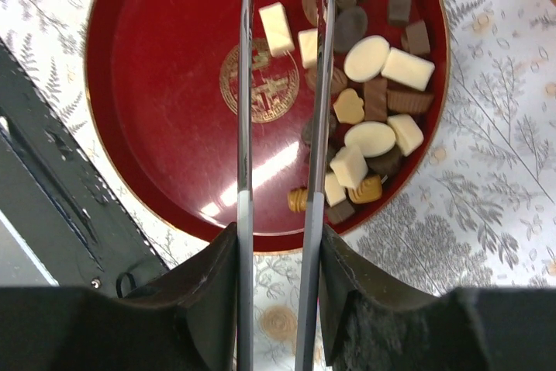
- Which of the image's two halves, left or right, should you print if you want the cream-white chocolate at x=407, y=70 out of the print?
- Left
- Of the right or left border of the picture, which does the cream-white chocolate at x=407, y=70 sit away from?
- Left
